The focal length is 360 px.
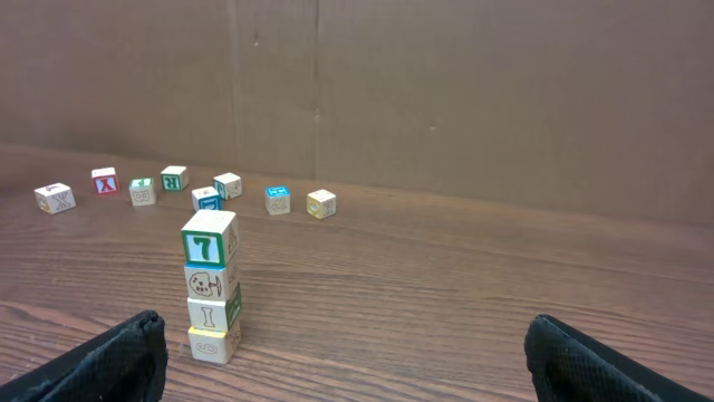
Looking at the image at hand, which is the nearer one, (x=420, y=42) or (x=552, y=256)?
(x=552, y=256)

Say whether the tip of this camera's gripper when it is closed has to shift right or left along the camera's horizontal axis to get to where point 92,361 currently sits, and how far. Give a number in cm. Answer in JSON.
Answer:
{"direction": "left", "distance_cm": 5.0}

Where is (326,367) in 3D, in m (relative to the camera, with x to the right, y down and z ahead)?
(-0.023, 0.140, 0.299)

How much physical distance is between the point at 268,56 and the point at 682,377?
635 mm

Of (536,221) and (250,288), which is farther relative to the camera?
(536,221)

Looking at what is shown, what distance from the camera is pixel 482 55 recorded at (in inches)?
20.95

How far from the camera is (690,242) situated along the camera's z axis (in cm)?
53.1

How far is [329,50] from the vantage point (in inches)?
22.28

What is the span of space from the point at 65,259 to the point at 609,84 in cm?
74.2

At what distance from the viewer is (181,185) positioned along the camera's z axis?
0.57m

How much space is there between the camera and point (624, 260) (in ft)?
1.56

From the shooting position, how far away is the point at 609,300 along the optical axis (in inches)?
15.64

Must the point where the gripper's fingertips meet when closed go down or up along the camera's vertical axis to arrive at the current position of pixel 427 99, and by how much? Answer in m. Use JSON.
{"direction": "up", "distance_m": 0.192}

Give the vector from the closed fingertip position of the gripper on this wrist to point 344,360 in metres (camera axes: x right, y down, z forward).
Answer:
(-0.008, 0.102, 0.212)

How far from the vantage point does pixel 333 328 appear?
33.7cm

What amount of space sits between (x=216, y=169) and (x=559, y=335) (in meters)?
0.67

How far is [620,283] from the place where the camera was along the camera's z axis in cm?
42.9

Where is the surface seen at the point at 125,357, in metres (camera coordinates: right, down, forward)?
(-0.050, 0.035, 0.078)

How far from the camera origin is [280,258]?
432mm

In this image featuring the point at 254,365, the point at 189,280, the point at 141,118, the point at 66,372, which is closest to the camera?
the point at 66,372

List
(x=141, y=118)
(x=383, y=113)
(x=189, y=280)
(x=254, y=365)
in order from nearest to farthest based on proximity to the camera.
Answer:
1. (x=189, y=280)
2. (x=254, y=365)
3. (x=383, y=113)
4. (x=141, y=118)

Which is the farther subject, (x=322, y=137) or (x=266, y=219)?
(x=322, y=137)

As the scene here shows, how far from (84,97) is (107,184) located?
0.26 metres

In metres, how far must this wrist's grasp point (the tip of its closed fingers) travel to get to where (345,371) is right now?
0.23

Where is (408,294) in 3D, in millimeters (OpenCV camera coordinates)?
(59, 102, 388)

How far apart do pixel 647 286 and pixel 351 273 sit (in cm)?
35.4

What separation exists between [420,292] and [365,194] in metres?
0.25
